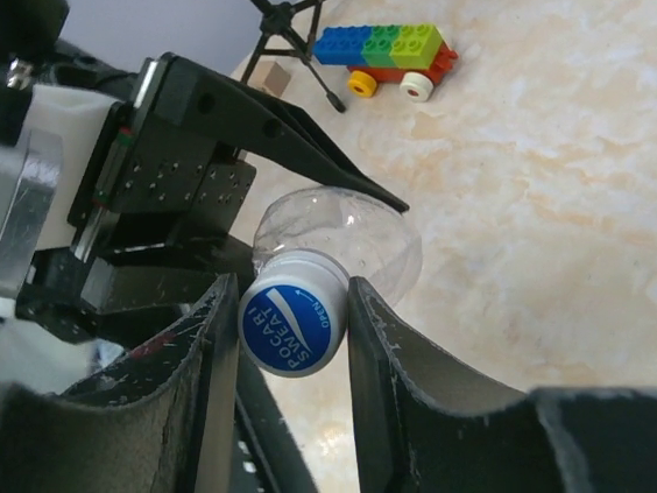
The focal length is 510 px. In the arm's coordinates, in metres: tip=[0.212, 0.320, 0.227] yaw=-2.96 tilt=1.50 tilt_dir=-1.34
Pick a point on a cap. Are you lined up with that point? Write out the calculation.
Cap: pixel (294, 301)
Going straight down, the gripper lands at: (296, 286)
Error right in the picture ≈ 0.009 m
Error up in the picture ≈ -0.013 m
Picture right, in the arm's axes = (cos(yaw), sin(yaw)) = (cos(-2.96), sin(-2.96)) = (-0.984, -0.181)
Picture up, in the arm's axes = (-sin(yaw), cos(yaw)) = (0.181, -0.984)
Move = error right · picture right + error up · picture up = 0.009 · (-0.984, -0.181) + (-0.013) · (0.181, -0.984) = (-0.011, 0.011) m
Target = tip + move = (0.212, 0.320) + (-0.011, 0.011) = (0.201, 0.331) m
Length of the move = √((-0.011)² + 0.011²) = 0.016 m
Lined up (within 0.02 m)? 0.016 < 0.02, so yes
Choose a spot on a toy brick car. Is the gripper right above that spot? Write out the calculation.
Toy brick car: pixel (401, 55)
Going straight down, the gripper lands at: (296, 286)
Error right in the picture ≈ -0.004 m
Error up in the picture ≈ 0.286 m
Picture right, in the arm's axes = (cos(yaw), sin(yaw)) = (cos(-2.96), sin(-2.96)) = (-0.984, -0.181)
Picture up, in the arm's axes = (-sin(yaw), cos(yaw)) = (0.181, -0.984)
Move = error right · picture right + error up · picture up = -0.004 · (-0.984, -0.181) + 0.286 · (0.181, -0.984) = (0.056, -0.281) m
Target = tip + move = (0.212, 0.320) + (0.056, -0.281) = (0.268, 0.039) m
Length of the move = √(0.056² + (-0.281)²) = 0.287 m
Lined up (within 0.02 m)? 0.287 ≥ 0.02, so no
